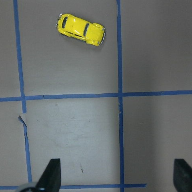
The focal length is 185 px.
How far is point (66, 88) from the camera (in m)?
0.46
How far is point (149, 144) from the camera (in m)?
0.47
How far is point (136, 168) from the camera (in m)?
0.48
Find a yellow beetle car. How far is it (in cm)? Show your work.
Location: (81, 30)
Endpoints: (57, 21), (104, 37)
Span in pixels = √((104 − 57)² + (37 − 21)²) = 50 px
True span ≈ 11.4 cm
Depth = focal length × true span ÷ span in pixels = 185 × 11.4 ÷ 50 = 42.2 cm
